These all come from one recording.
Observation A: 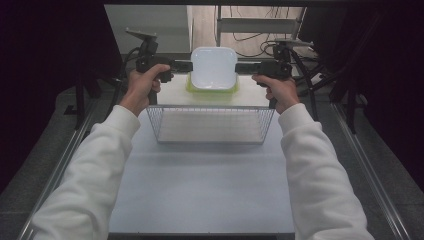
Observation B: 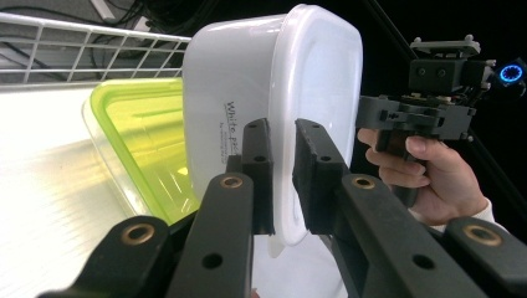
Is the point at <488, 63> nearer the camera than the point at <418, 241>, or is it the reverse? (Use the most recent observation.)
The point at <418, 241>.
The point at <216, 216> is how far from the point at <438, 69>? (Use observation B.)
25.6 centimetres.
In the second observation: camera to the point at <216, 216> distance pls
6.3 centimetres.
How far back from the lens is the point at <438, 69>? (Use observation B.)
23.8 centimetres.
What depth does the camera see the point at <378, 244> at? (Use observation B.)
5.1 centimetres.
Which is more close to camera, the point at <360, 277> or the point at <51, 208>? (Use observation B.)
The point at <360, 277>.
